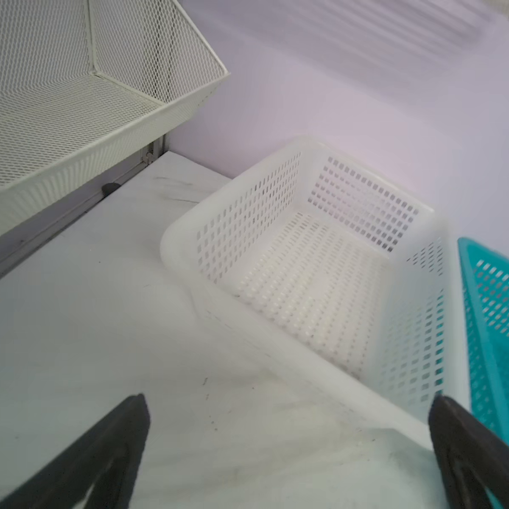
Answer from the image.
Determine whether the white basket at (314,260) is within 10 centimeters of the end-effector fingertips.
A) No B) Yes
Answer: A)
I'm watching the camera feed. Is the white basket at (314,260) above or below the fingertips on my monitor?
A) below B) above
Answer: B)
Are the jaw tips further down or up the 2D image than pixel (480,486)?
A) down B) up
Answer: B)
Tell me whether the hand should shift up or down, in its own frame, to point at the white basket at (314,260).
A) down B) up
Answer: A)
